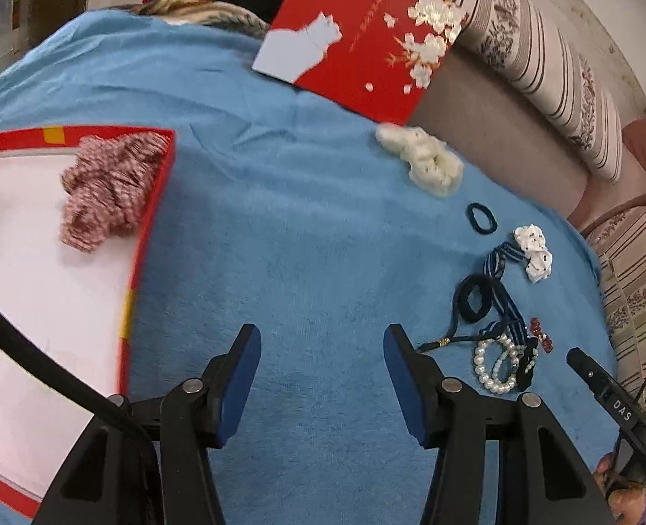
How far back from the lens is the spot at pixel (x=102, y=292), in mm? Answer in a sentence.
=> From the lens, the spot at pixel (x=102, y=292) is about 126 millimeters away.
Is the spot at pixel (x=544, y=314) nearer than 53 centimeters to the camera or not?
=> yes
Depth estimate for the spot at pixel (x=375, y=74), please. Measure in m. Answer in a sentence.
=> In this image, the depth of the spot at pixel (x=375, y=74) is roughly 0.315 meters.
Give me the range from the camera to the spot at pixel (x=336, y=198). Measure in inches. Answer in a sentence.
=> The spot at pixel (x=336, y=198) lies at roughly 9.5 inches from the camera.
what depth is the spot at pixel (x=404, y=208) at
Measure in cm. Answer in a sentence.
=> From the lens, the spot at pixel (x=404, y=208) is about 27.0 centimeters away.
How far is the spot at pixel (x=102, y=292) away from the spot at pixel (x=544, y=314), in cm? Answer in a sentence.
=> Measured in 3D, the distance from the spot at pixel (x=102, y=292) to the spot at pixel (x=544, y=314) is 47.2 centimeters.
